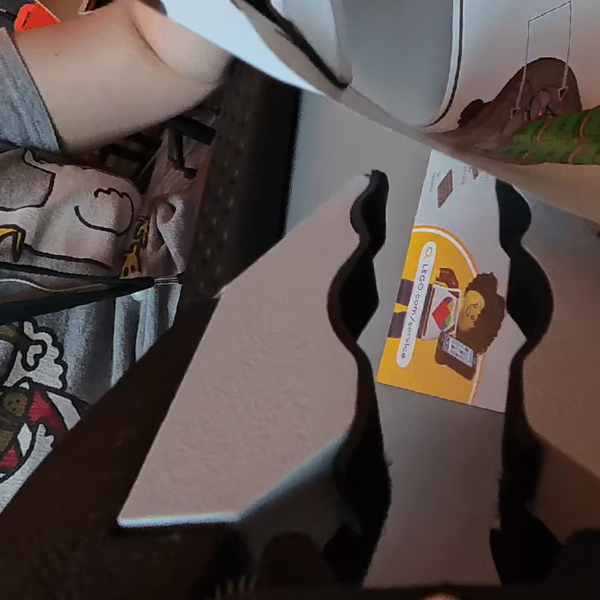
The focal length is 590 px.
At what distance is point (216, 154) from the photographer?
410 millimetres

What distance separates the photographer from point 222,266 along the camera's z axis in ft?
1.075

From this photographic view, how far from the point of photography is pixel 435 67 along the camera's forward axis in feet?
0.771

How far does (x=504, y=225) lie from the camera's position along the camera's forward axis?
118mm

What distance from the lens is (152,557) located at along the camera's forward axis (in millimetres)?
70

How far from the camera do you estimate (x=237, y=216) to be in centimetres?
33.1

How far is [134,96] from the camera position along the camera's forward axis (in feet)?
1.675

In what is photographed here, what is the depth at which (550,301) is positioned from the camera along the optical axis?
0.087m

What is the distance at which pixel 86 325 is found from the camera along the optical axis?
447mm
